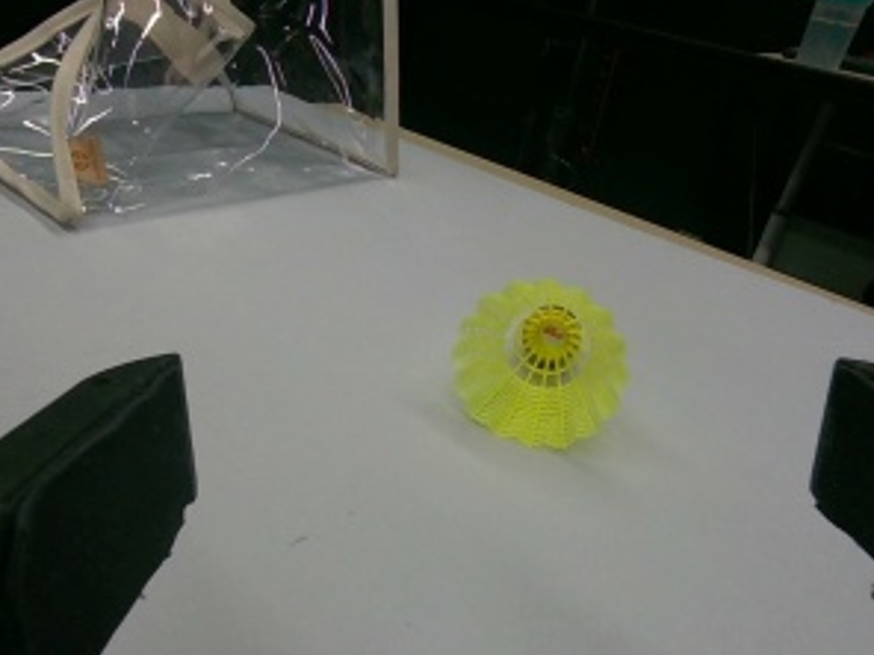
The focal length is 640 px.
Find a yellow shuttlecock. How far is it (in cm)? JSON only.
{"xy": [541, 346], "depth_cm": 26.1}
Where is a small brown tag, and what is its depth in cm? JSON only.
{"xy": [87, 143], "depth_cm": 36.1}
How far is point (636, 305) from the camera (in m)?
0.375
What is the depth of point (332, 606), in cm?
17.6
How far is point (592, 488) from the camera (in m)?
0.235
